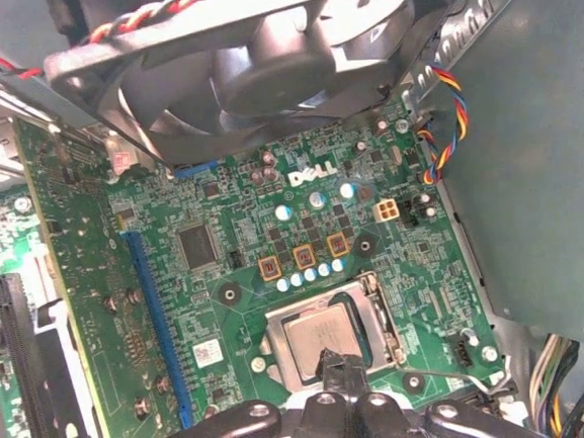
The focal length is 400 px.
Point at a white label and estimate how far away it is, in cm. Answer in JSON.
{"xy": [207, 352], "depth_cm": 20.4}
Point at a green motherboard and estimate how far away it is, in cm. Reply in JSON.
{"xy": [248, 236], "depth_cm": 21.4}
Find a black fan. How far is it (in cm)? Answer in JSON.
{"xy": [293, 53], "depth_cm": 10.7}
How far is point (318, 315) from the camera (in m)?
0.205
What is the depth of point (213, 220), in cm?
21.3
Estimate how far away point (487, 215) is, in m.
0.203
